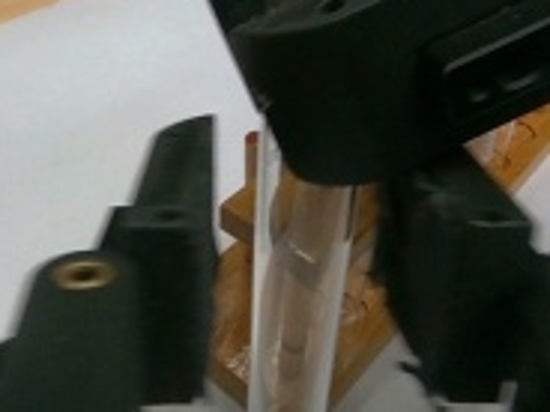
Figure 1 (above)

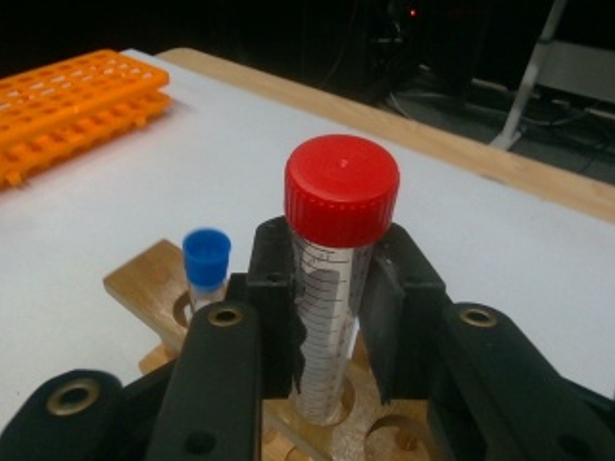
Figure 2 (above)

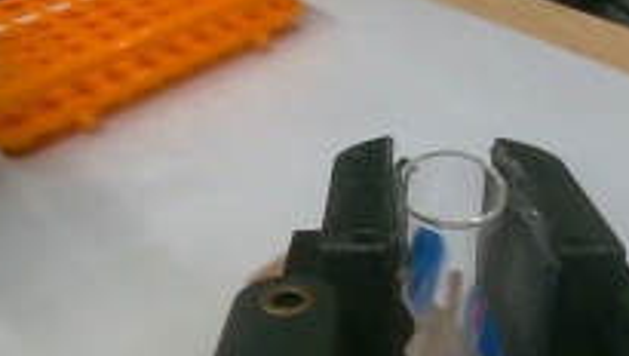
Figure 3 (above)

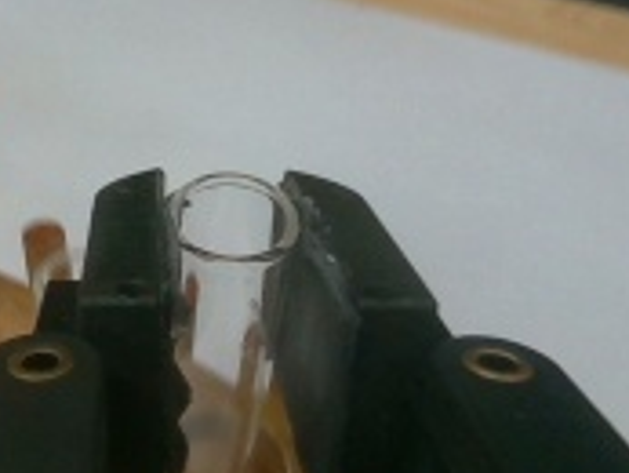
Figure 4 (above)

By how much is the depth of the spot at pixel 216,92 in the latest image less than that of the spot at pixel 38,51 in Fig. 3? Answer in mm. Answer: 78 millimetres.
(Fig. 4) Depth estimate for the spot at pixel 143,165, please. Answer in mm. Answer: 304 millimetres.
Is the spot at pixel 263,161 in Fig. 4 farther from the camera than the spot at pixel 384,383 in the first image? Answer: Yes.
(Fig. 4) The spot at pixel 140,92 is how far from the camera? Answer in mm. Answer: 336 millimetres.
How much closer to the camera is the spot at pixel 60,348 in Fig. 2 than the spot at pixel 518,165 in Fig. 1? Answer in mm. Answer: 66 millimetres.
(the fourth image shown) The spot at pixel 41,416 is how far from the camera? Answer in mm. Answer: 62 millimetres.
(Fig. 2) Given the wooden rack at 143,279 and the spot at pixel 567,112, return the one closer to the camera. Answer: The wooden rack at 143,279.
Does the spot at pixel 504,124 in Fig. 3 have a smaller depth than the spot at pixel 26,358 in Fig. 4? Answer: No.
